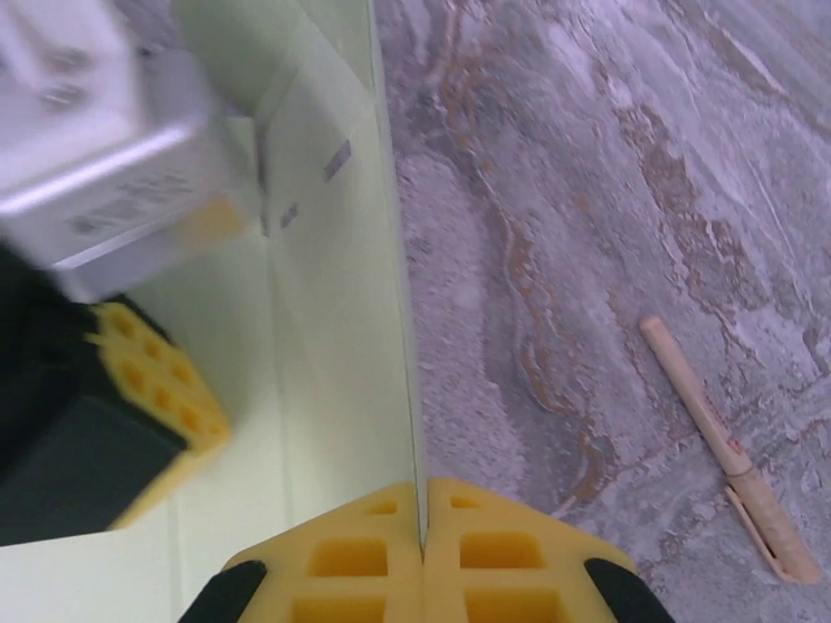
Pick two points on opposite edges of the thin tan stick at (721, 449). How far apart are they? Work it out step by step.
True span ≈ 14.1 cm
Edges: (641, 319), (804, 583)
Span in the image = √((804 − 641)² + (583 − 319)²) = 310 px
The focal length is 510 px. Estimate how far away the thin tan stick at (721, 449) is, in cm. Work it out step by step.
Depth = focal length × true span / span in the image = 510 × 14.1 / 310 = 23.2 cm
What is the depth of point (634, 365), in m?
0.232
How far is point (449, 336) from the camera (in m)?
0.212
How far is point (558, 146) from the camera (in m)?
0.240
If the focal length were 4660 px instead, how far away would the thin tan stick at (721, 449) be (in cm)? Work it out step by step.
Depth = focal length × true span / span in the image = 4660 × 14.1 / 310 = 212.0 cm
